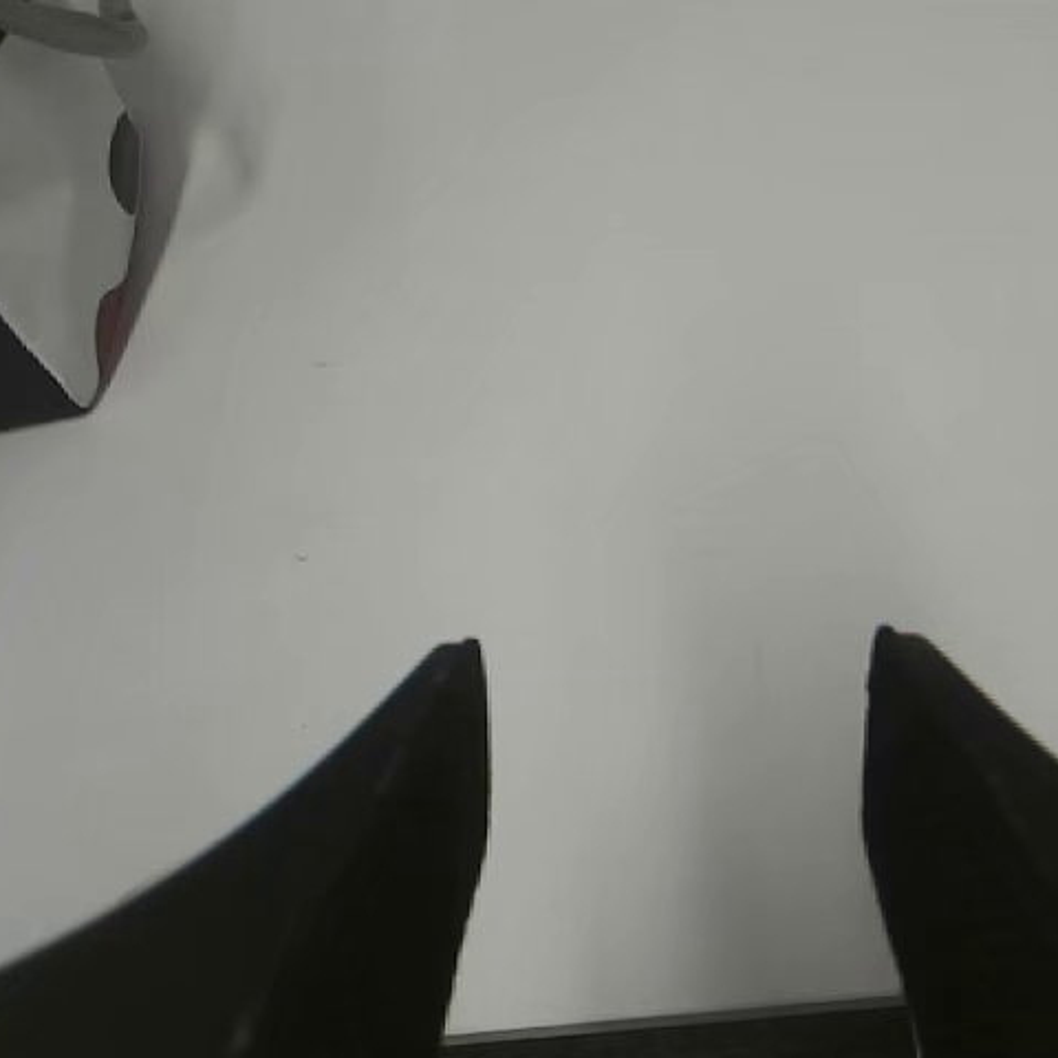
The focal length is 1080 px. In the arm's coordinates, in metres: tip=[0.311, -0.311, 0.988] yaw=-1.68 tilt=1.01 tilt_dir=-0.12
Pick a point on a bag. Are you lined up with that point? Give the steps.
Bag: pixel (54, 131)
Going straight down, the gripper lands at: (648, 1011)
Gap right in the image ≈ -0.239 m
Gap up in the image ≈ 0.318 m
Image right, in the arm's axes = (cos(yaw), sin(yaw)) = (cos(-1.68), sin(-1.68)) = (-0.109, -0.994)
Image up, in the arm's axes = (-sin(yaw), cos(yaw)) = (0.994, -0.109)
Move = gap right × image right + gap up × image up = -0.239 × (-0.109, -0.994) + 0.318 × (0.994, -0.109) = (0.342, 0.203) m
Target = tip + move = (0.311, -0.311) + (0.342, 0.203) = (0.653, -0.108) m
Length of the move = √(0.342² + 0.203²) = 0.398 m
Lined up (within 0.02 m)? 0.398 ≥ 0.02, so no
